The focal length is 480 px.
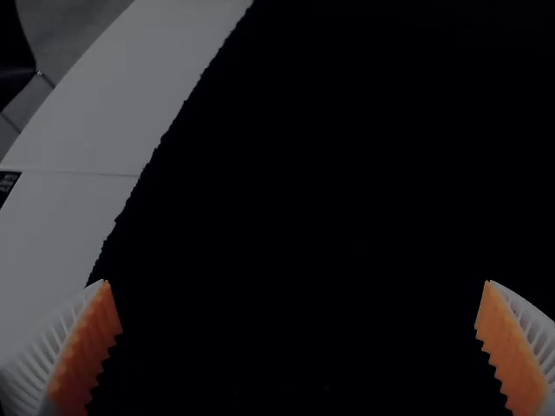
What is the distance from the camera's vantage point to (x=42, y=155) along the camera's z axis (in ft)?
1.223

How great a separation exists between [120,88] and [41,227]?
168 millimetres

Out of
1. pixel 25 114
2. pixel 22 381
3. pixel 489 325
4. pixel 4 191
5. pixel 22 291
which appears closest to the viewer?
pixel 22 381

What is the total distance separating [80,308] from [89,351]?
0.013 meters

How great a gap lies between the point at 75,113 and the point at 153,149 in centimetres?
12.7

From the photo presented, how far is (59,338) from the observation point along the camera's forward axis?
0.344 feet

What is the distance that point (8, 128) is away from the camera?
1.584m

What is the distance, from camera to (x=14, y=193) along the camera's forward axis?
346 mm

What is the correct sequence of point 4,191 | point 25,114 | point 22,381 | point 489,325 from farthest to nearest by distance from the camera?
1. point 25,114
2. point 4,191
3. point 489,325
4. point 22,381

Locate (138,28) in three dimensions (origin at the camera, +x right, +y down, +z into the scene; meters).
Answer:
(-0.198, -0.227, 0.502)

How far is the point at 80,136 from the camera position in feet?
1.245

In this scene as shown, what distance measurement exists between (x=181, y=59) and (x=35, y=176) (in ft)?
0.595

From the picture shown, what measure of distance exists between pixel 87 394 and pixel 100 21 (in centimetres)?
285.1

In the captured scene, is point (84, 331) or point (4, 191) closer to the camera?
point (84, 331)

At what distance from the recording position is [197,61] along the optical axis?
424 mm

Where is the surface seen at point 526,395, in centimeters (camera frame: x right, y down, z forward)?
(4.6, 3.7, 8.1)

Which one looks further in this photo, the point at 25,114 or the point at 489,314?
the point at 25,114

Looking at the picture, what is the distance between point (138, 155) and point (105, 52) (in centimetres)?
21.5

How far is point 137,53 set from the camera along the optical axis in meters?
0.458

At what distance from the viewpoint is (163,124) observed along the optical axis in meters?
0.369

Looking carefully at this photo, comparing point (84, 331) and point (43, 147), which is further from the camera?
point (43, 147)

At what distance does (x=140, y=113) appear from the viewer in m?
0.384

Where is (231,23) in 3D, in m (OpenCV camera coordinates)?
(-0.075, -0.204, 0.464)
